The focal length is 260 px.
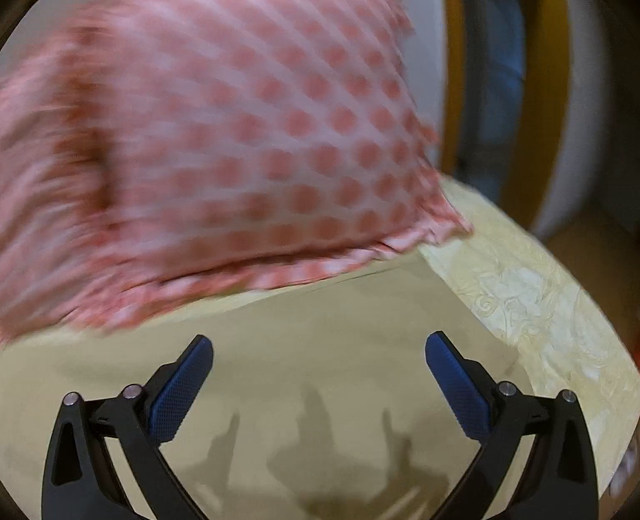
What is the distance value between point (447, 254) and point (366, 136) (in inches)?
6.39

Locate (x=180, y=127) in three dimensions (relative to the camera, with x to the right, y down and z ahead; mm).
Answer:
(-116, -111, 173)

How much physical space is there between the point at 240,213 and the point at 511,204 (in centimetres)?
150.4

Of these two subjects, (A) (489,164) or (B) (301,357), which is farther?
(A) (489,164)

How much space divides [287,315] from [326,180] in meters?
0.13

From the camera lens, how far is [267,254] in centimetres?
26.3

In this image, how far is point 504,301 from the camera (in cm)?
22.3

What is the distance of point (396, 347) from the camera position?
0.20 meters

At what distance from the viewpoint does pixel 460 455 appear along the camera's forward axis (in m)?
0.13

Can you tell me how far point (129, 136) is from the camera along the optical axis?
0.17m

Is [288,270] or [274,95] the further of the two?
[288,270]

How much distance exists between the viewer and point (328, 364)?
20.0 centimetres

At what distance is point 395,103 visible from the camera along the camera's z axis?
0.716 feet

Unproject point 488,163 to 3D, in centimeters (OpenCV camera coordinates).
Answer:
(90.0, -51.7, 109.7)

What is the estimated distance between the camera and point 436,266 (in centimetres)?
26.5

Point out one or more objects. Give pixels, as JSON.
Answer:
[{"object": "pale patterned bedsheet", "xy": [541, 308]}]

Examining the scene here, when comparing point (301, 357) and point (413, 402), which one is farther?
point (301, 357)

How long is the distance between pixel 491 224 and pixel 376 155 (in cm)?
21.7
